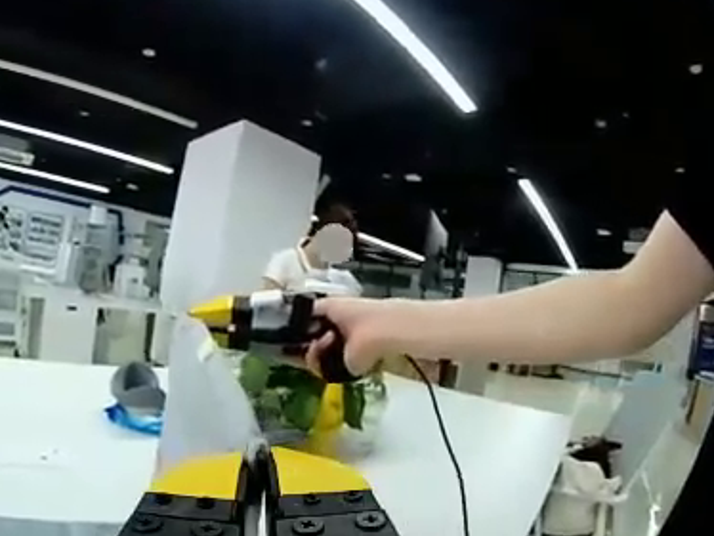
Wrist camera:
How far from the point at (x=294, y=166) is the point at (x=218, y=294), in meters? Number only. 1.537
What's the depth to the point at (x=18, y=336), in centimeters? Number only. 193.5
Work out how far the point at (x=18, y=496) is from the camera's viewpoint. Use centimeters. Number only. 31.7
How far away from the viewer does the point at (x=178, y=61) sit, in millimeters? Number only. 2796
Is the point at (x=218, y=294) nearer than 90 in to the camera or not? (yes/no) no
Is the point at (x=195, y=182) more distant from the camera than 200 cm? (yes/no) yes
